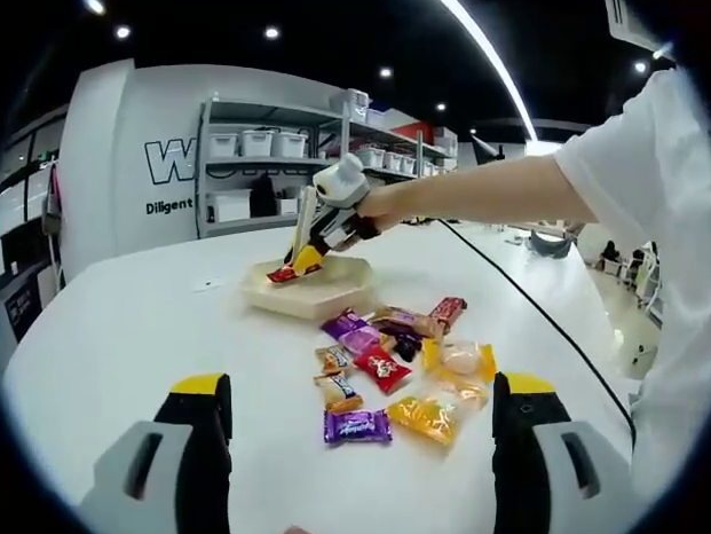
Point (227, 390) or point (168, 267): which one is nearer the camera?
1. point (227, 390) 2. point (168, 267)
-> 1
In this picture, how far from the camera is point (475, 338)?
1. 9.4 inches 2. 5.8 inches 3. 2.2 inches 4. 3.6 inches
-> 1
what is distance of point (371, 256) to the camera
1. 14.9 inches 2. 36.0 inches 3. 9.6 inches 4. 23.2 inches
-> 4
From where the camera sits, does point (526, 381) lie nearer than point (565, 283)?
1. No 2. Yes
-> 2
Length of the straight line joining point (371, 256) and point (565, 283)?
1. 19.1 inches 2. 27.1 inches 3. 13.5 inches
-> 1
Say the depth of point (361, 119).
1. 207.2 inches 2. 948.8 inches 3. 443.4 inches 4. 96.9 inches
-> 4
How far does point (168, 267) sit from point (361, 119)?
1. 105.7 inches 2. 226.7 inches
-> 1
